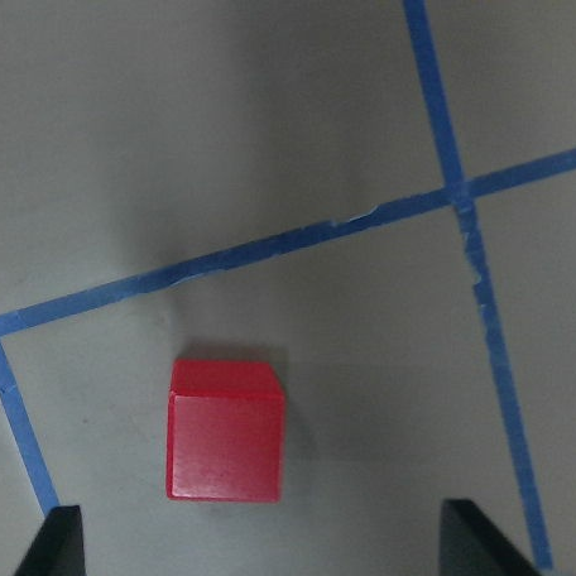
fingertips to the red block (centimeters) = 8
